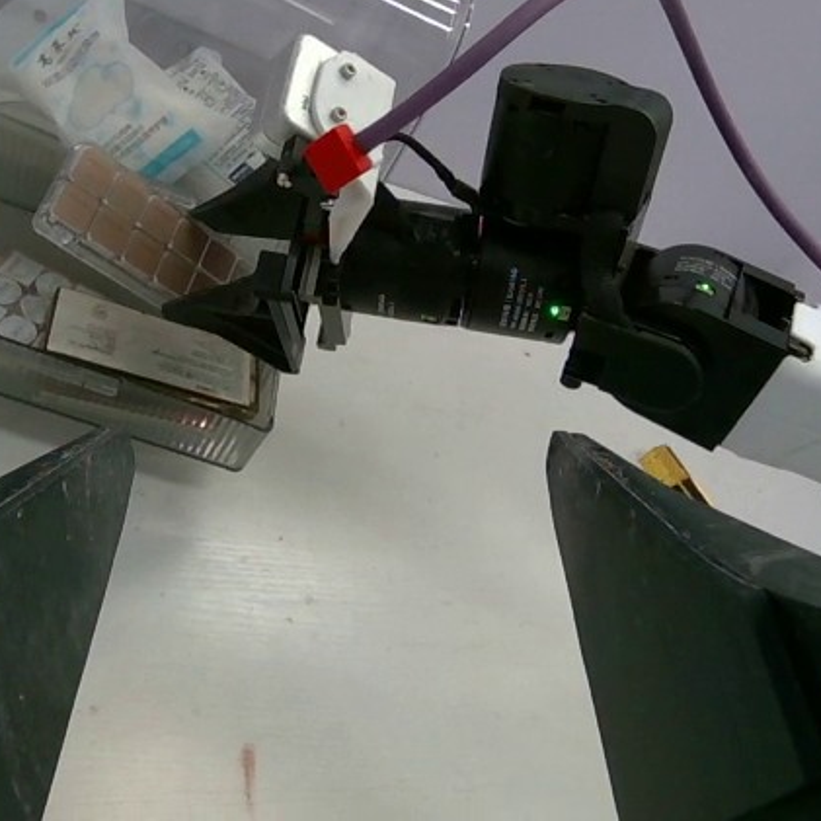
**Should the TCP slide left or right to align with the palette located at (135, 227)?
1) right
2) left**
2)

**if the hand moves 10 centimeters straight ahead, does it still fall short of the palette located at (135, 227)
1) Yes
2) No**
1)

